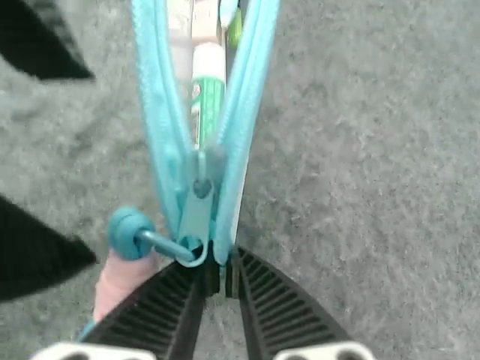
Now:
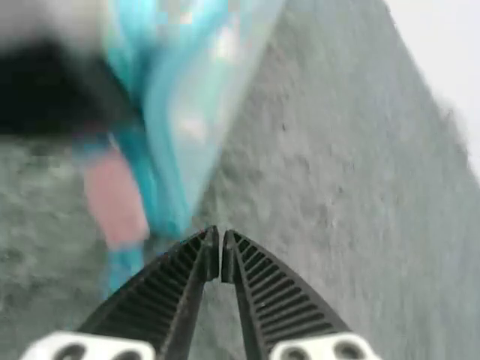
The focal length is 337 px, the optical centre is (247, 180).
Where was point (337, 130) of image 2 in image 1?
[354, 26]
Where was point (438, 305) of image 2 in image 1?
out of view
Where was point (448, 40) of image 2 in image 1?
out of view
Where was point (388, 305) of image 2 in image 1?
[431, 191]
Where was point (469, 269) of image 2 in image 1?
out of view
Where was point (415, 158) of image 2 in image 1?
[451, 36]
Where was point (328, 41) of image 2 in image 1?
out of view
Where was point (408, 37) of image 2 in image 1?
out of view
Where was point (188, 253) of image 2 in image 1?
on the gripper
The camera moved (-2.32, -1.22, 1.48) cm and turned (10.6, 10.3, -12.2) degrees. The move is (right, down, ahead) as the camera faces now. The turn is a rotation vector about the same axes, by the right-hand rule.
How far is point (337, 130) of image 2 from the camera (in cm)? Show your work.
Same point in image 1: (354, 26)
Lens distortion: small
Without the rotation = (354, 26) rotated by (-10.6, -10.3, 12.2) degrees = (307, 118)
Parallax in x = 307 - 337 = -30 px
Pixels from centre = 307 - 247 = 60 px
Depth = (focal length * move right - pixels from centre * move ahead) / parallax = (337 * (-2.32) - 60 * 1.48) / (-30) = (-781.84 - 88.8) / (-30) = -870.64 / (-30) = 29.0 cm
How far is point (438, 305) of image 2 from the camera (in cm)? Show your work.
Same point in image 1: out of view, so can't triangulate
Estimated depth: about 27.5 cm
